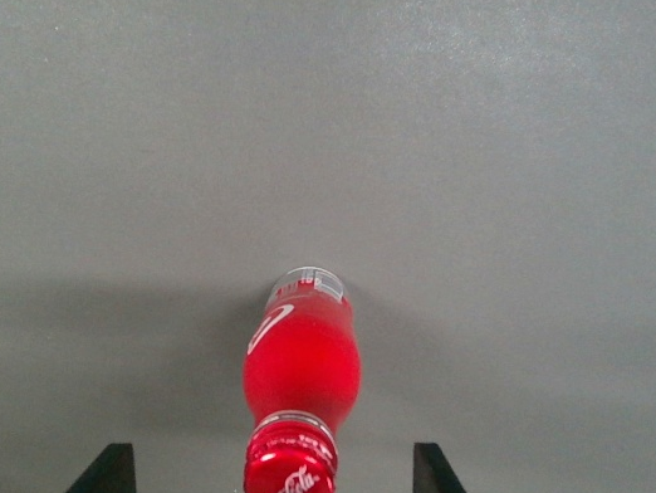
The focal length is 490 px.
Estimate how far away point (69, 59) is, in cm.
28.2
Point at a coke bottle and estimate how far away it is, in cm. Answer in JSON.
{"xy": [302, 359], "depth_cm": 17.8}
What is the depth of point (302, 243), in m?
0.303
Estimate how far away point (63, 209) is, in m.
0.303
